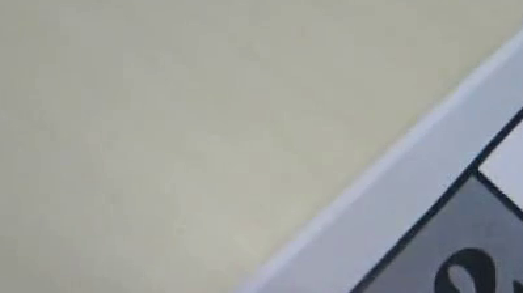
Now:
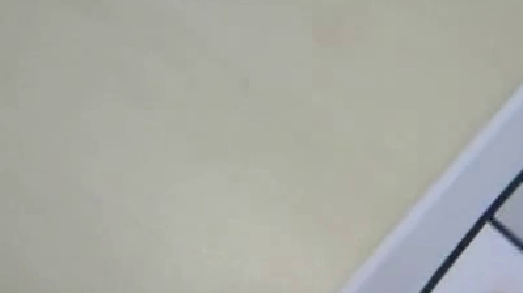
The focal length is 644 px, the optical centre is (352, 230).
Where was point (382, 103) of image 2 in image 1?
out of view
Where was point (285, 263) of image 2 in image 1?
[383, 82]
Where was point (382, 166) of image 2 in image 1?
out of view
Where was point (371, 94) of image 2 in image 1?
out of view
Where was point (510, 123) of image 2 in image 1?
out of view
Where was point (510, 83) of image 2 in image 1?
out of view
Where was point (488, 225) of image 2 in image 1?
out of view
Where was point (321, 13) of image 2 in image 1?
out of view
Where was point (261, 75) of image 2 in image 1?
out of view
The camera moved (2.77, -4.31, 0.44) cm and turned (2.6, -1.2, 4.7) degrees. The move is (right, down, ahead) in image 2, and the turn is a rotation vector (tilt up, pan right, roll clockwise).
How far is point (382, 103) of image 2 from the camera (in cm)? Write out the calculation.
In image 1: out of view, so can't triangulate
Estimated depth ≈ 19.1 cm
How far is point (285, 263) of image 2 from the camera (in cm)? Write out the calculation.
In image 1: (383, 82)
Lens distortion: small
Corrected for the turn = (383, 82) rotated by (-2.6, 1.2, -4.7) degrees = (385, 110)
Parallax in y = 110 - 263 = -153 px
Pixels from centre = 110 - 230 = -120 px
Depth = (focal length × move down - pixels from centre × move ahead) / parallax = (644 × (-4.31) - (-120) × 0.44) / (-153) = (-2775.64 - (-52.8)) / (-153) = -2722.84 / (-153) = 17.8 cm
